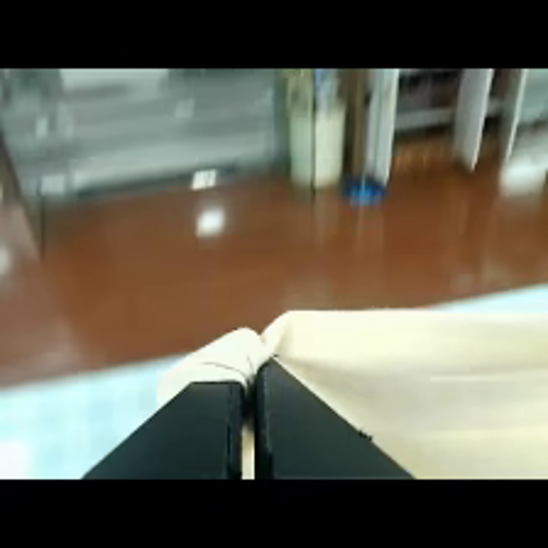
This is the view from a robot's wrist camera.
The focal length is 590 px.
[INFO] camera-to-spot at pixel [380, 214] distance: 1.4 m
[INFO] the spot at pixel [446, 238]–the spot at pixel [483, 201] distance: 0.2 m
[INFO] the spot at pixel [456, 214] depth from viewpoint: 1.4 m
